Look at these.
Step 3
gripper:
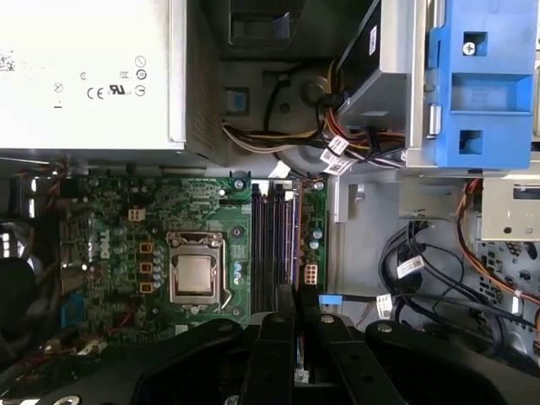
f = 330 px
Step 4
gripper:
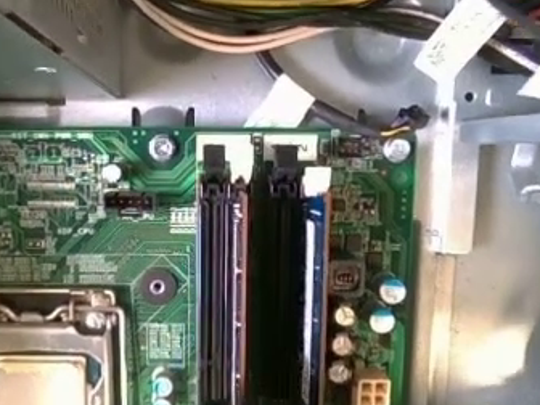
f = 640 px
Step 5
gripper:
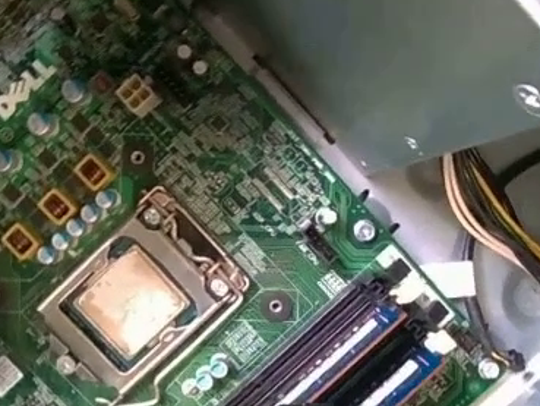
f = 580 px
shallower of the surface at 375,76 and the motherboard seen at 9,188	the surface at 375,76
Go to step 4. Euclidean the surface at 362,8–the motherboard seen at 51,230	11.7 cm
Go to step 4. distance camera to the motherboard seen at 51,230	19.3 cm
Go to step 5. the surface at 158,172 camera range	21.5 cm
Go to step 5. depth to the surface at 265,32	19.3 cm
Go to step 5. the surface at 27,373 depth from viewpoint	21.2 cm
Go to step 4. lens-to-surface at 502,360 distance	23.3 cm
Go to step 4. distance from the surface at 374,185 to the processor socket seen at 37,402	12.7 cm
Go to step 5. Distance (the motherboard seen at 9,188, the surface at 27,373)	7.0 cm
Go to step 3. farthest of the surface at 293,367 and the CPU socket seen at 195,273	the CPU socket seen at 195,273
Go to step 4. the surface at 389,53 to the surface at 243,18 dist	5.0 cm
